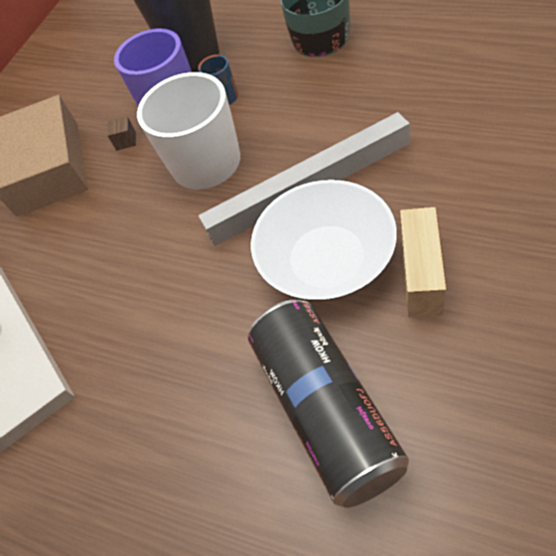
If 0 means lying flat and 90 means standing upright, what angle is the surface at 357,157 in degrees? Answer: 89
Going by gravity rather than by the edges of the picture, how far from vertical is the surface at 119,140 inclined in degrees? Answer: 0
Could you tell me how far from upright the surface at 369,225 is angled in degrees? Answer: 42
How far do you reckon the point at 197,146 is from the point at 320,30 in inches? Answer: 8
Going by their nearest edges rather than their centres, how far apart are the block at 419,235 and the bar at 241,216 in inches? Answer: 3
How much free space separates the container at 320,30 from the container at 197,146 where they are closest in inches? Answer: 5
